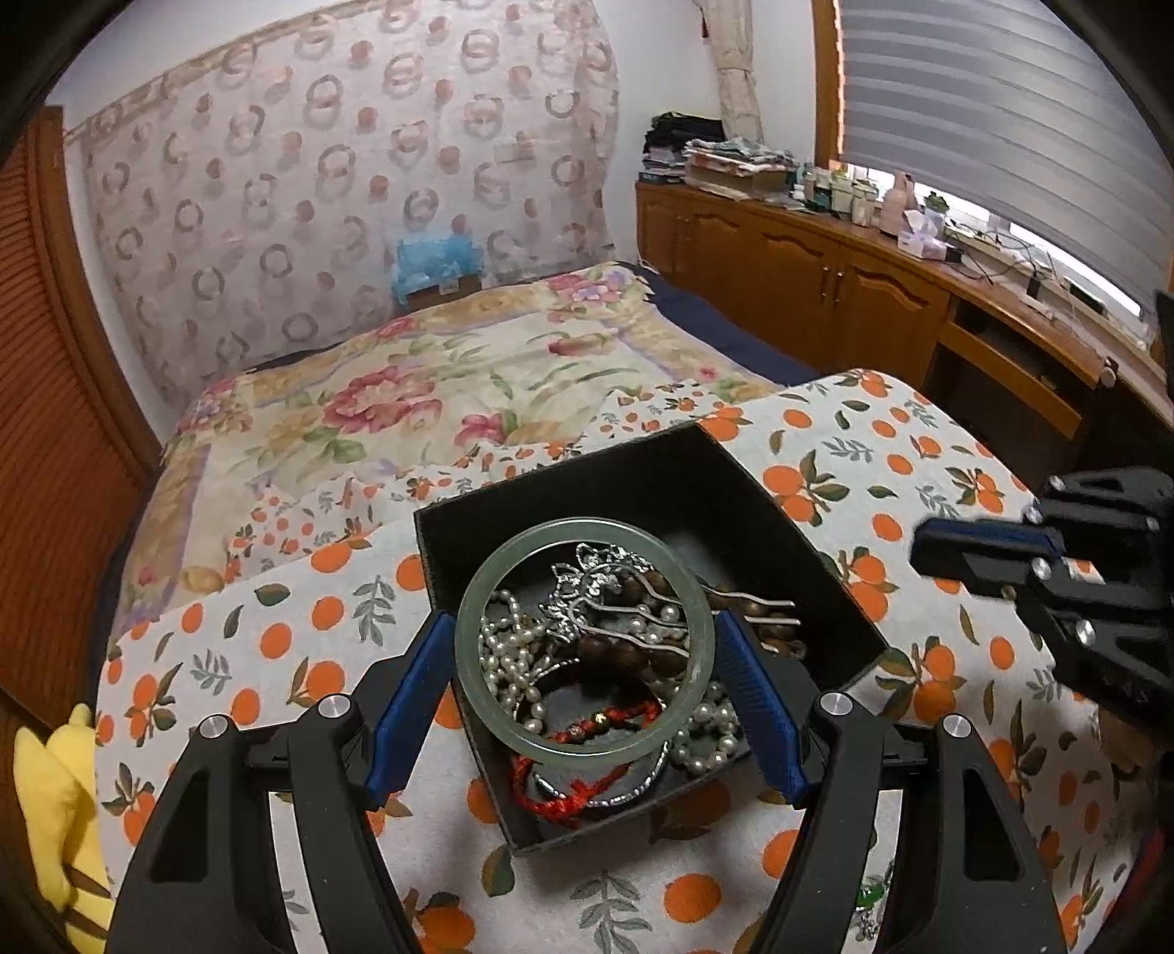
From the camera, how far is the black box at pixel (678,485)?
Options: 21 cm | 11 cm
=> 21 cm
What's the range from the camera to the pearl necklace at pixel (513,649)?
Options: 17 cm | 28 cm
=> 17 cm
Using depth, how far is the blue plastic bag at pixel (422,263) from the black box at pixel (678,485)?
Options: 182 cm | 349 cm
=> 182 cm
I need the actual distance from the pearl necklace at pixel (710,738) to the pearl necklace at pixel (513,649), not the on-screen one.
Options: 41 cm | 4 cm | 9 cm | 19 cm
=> 9 cm
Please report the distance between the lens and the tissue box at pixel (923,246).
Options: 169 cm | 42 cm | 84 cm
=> 84 cm
